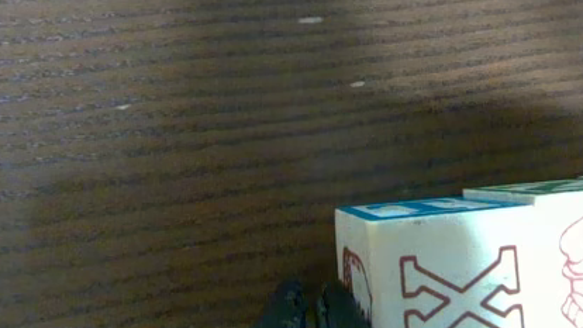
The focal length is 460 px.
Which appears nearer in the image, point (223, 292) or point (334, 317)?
point (334, 317)

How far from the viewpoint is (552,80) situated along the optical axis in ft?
0.365

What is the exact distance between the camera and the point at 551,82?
111 mm

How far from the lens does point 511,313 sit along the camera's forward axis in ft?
0.247

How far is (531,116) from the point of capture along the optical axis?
4.33 inches

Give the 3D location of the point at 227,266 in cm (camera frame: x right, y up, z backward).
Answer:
(-1.3, -2.1, -9.8)

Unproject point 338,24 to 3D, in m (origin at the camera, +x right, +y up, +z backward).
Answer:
(0.011, 0.032, -0.103)

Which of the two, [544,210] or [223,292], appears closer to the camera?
[544,210]

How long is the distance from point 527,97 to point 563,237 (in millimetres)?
46

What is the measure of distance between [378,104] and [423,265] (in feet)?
0.139

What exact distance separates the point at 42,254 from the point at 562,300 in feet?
0.315

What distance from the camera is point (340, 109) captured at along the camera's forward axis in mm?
102

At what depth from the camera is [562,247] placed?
0.250 ft

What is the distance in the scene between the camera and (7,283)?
0.091 m

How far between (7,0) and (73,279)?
0.187ft

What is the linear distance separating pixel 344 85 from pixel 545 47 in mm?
54

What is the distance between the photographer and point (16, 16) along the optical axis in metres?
0.092

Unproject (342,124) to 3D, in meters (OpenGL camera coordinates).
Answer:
(0.012, 0.009, -0.102)

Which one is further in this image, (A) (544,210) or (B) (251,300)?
(B) (251,300)

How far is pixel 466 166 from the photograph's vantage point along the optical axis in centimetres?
10.7

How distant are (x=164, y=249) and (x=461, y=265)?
58 mm
